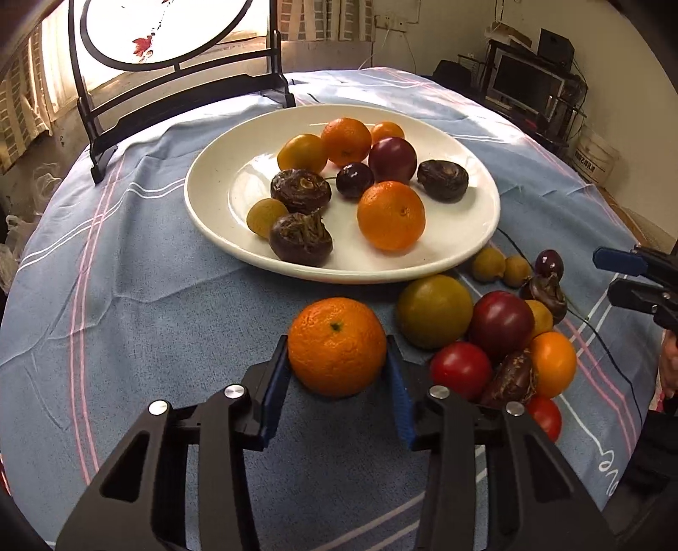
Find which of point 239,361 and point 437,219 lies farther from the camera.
point 437,219
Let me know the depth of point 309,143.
7.3 inches
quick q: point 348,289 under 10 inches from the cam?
yep
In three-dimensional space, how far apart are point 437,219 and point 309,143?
4.6 inches
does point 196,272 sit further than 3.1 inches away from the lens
yep
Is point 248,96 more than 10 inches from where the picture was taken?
yep
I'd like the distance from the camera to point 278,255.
5.4 inches
